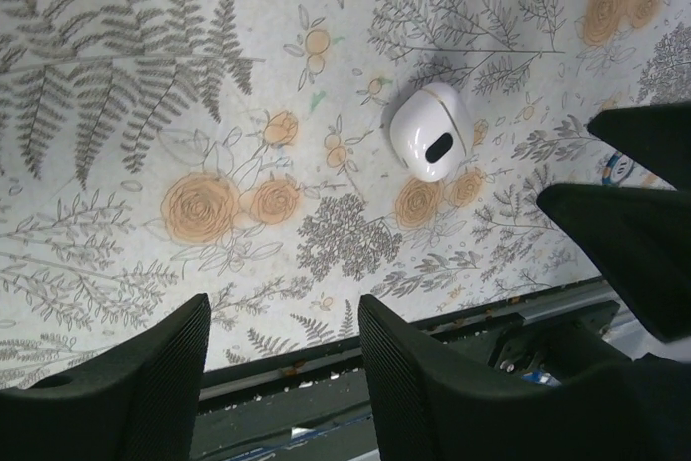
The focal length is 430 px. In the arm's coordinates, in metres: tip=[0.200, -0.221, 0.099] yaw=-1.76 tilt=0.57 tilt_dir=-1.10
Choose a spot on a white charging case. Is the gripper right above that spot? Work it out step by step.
White charging case: pixel (432, 132)
Where the gripper would land: (208, 201)
Error right in the picture ≈ 0.120 m
Error up in the picture ≈ 0.027 m
Picture right, in the arm's axes = (cos(yaw), sin(yaw)) = (cos(-1.76), sin(-1.76)) = (-0.188, -0.982)
Picture up, in the arm's axes = (-sin(yaw), cos(yaw)) = (0.982, -0.188)
Move = error right × picture right + error up × picture up = 0.120 × (-0.188, -0.982) + 0.027 × (0.982, -0.188) = (0.004, -0.123) m
Target = tip + move = (0.200, -0.221) + (0.004, -0.123) = (0.204, -0.344) m
Distance to move = √(0.004² + (-0.123)²) = 0.123 m
Lined up (within 0.02 m)? 0.123 ≥ 0.02, so no
